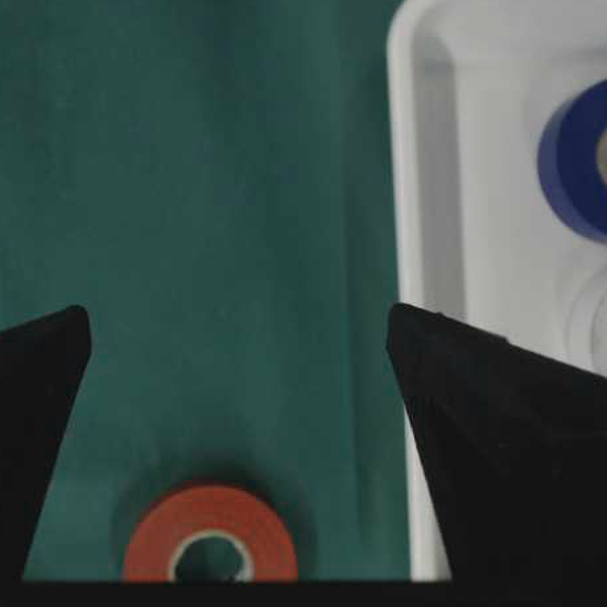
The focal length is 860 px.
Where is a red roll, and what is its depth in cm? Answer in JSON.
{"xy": [193, 513], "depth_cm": 37.0}
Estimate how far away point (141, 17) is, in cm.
38.2
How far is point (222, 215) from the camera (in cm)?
38.6
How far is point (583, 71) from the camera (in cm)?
40.3
